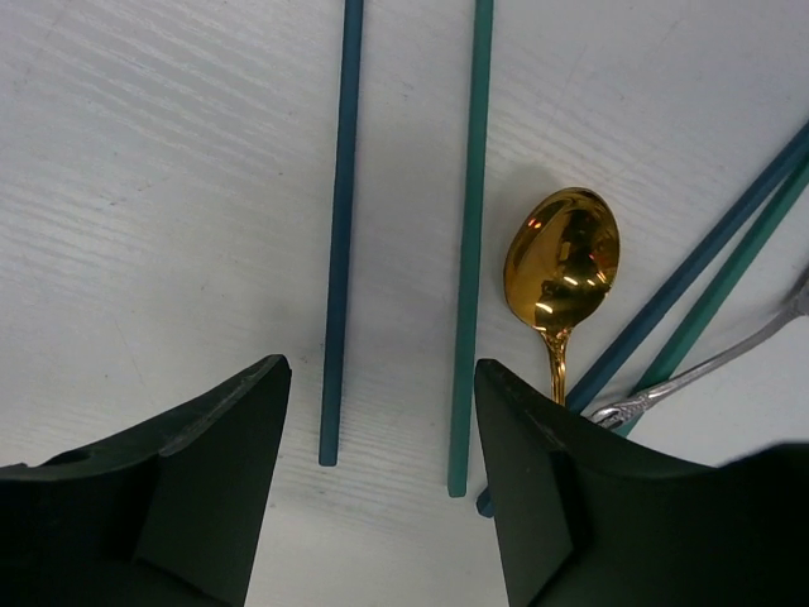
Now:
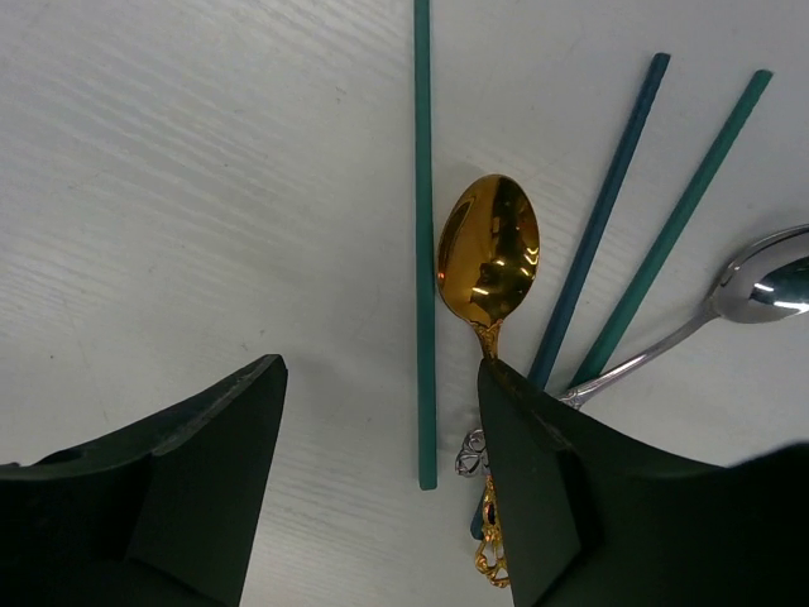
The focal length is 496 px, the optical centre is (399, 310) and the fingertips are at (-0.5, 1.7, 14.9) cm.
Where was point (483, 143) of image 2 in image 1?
[563, 139]
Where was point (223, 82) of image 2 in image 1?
[275, 80]
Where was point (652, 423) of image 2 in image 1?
[726, 422]
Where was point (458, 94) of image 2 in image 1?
[538, 83]
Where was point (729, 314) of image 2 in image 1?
out of view
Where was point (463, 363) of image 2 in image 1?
[530, 367]
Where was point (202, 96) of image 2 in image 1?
[253, 97]
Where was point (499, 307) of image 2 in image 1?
[570, 315]
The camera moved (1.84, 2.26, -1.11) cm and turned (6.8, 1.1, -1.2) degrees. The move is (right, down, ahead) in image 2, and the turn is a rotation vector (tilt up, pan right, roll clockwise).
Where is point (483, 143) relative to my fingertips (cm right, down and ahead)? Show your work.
Same point in image 1: (563, 139)
Lens distortion: small
With the camera's turn undone = (563, 139) rotated by (-6.8, -1.1, 1.2) degrees = (550, 207)
Disparity in x = 550 - 483 = 67 px
Pixels from centre = 550 - 399 = 151 px
Depth = (focal length * move right - pixels from centre * move ahead) / disparity = (496 * 1.84 - 151 * (-1.11)) / 67 = (912.64 - (-167.61)) / 67 = 1080.25 / 67 = 16.1 cm
Right of the camera = (x - centre x) * depth / focal length = (483 - 399) * 16.1 / 496 = 2.7 cm
Down from the camera = (y - centre y) * depth / focal length = (143 - 310) * 16.1 / 496 = -5.4 cm
From the fingertips = (right, down, depth) - fingertips = (2.7, -5.4, 16.1) - (-0.5, 1.7, 14.9) = (3.2, -7.1, 1.2) cm
Between the fingers? no
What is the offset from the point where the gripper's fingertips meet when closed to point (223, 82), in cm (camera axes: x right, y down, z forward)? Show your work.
Same point in image 1: (275, 80)
Lens distortion: small
With the camera's turn undone = (275, 80) rotated by (-6.8, -1.1, 1.2) degrees = (275, 145)
Disparity in y = 145 - 82 = 63 px
Pixels from centre = 145 - 310 = -165 px
Depth = (focal length * move down - pixels from centre * move ahead) / disparity = (496 * 2.26 - (-165) * (-1.11)) / 63 = (1120.96 - 183.15) / 63 = 937.81 / 63 = 14.9 cm
Right of the camera = (x - centre x) * depth / focal length = (223 - 399) * 14.9 / 496 = -5.3 cm
Down from the camera = (y - centre y) * depth / focal length = (82 - 310) * 14.9 / 496 = -6.8 cm
From the fingertips = (right, down, depth) - fingertips = (-5.3, -6.8, 14.9) - (-0.5, 1.7, 14.9) = (-4.8, -8.5, 0.0) cm
Between the fingers? no
